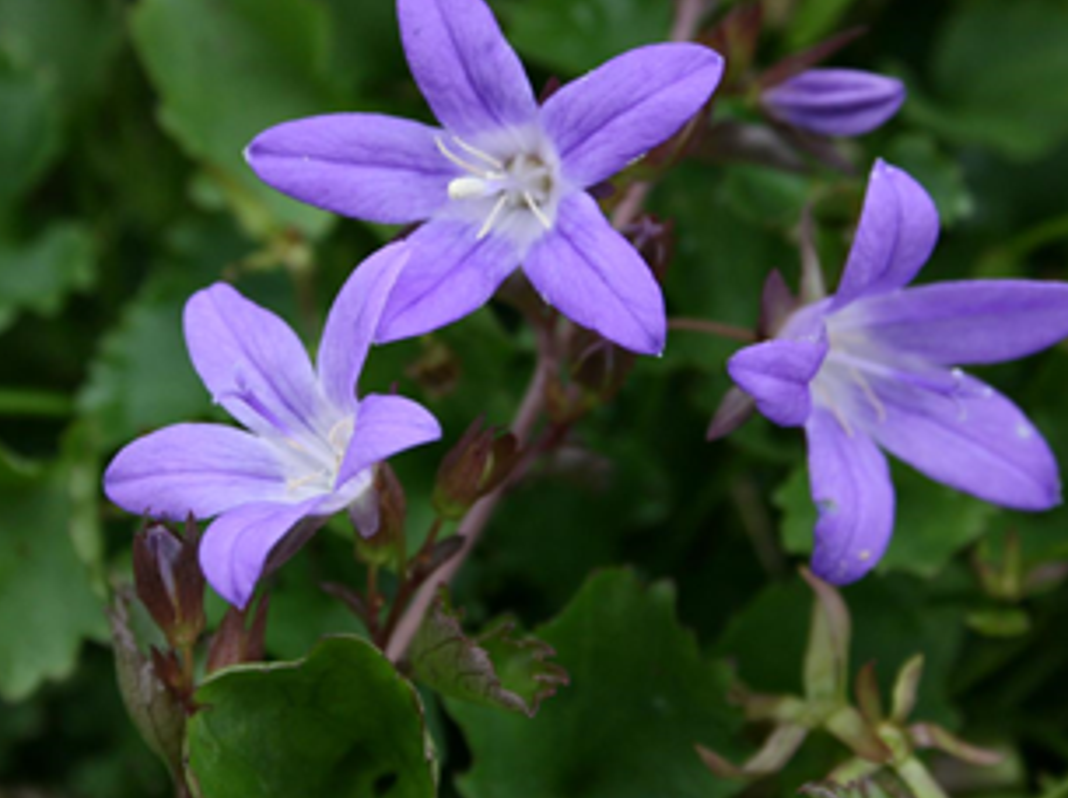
depth of the purple flower at (498, 166)
approx. 20.1 cm
Give me the depth of the flower petal at (978, 320).
approx. 20.4 cm
What distance separates the surface at (152, 372) from the camera?
approx. 24.4 cm
What's the 3D distance the purple flower at (498, 166) to the flower petal at (978, 320)?
approx. 4.0 cm
Give the depth of the surface at (29, 15) relative to the camera.
approx. 28.3 cm
Checking: how far is the surface at (12, 593) from my camera right now?
approx. 23.9 cm
What is the depth value of the surface at (614, 789)?
approx. 22.7 cm
Distance, the surface at (614, 789) to the surface at (29, 15)?
approx. 11.1 cm
